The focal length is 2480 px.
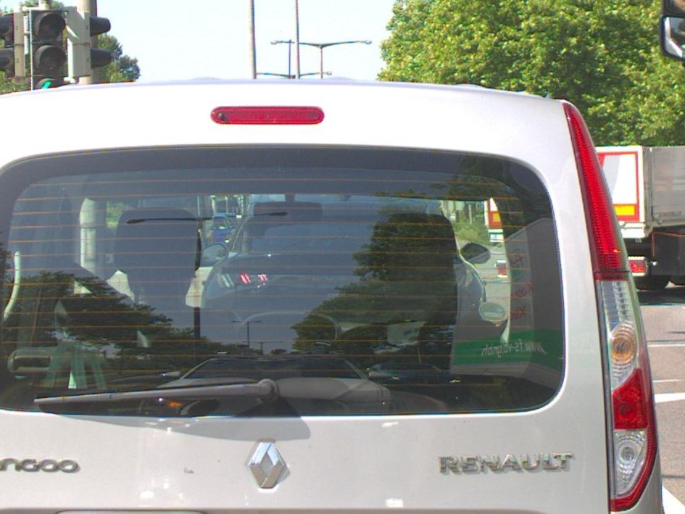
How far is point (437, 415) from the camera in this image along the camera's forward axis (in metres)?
5.07

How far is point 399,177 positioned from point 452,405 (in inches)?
18.8

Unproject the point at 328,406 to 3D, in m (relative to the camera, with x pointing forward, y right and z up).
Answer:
(4.98, -0.03, -0.30)

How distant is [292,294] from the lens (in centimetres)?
492

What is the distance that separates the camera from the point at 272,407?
497 cm

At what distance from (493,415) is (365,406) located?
0.26 meters

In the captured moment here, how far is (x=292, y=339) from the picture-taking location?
5169 millimetres

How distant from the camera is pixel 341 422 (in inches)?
195

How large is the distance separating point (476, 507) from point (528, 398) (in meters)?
0.25

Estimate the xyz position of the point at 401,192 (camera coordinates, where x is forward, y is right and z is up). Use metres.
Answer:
(5.05, 0.12, 0.13)

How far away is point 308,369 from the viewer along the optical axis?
16.5ft

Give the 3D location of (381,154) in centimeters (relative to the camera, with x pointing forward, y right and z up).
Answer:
(503, 8, 21)

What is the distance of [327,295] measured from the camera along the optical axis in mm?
5031

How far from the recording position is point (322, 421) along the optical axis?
497 cm

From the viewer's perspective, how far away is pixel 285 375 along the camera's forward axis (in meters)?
5.04
